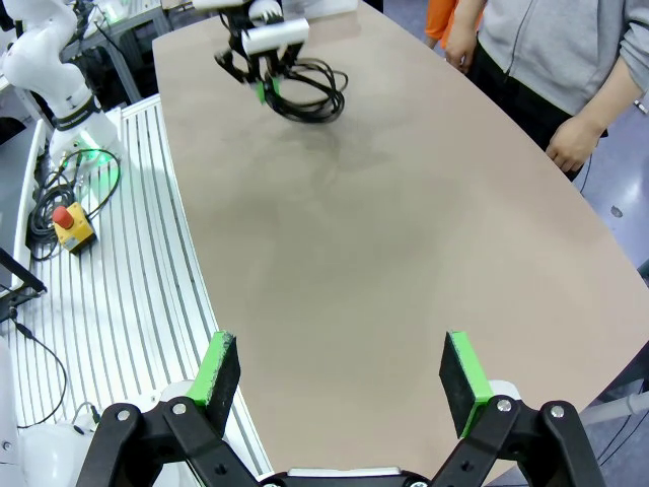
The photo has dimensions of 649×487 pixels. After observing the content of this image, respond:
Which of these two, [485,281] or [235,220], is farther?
[235,220]

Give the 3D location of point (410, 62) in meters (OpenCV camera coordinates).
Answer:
(0.182, -0.416, 0.695)

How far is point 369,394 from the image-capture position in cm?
38.7

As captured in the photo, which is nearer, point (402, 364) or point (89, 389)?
point (402, 364)

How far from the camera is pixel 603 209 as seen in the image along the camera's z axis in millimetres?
1532

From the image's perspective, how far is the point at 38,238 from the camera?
689mm

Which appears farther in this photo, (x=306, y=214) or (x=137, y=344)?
(x=137, y=344)

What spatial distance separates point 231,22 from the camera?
36.4cm

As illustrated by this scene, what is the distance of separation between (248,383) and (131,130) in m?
0.802

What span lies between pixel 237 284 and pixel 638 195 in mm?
2299

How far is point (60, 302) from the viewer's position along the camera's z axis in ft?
2.032

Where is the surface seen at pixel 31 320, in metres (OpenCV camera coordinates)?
(-0.635, 0.138, 0.600)

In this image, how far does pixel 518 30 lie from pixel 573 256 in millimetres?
483

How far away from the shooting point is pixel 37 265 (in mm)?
664

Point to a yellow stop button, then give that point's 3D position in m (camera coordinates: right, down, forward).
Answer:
(68, 226), at (-0.530, -0.061, 0.623)

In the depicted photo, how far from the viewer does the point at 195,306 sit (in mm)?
606

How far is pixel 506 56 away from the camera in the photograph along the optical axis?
0.650 meters

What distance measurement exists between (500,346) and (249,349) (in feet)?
0.996

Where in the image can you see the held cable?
(304, 92)
